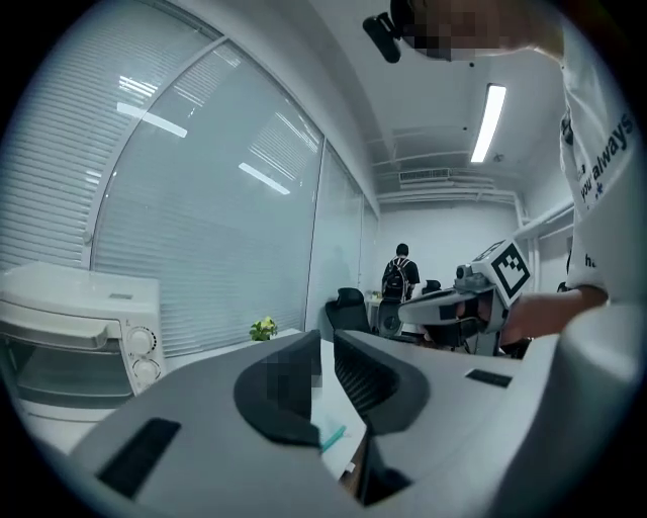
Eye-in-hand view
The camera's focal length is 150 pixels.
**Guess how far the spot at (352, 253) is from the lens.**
It's roughly 1721 millimetres from the lens.

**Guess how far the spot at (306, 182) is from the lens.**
It's roughly 978 millimetres from the lens.

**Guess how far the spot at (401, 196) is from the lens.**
It's roughly 2606 millimetres from the lens.

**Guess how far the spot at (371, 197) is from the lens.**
It's roughly 2440 millimetres from the lens.

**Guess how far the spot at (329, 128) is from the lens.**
It's roughly 1183 millimetres from the lens.

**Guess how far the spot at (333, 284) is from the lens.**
It's roughly 1340 millimetres from the lens.

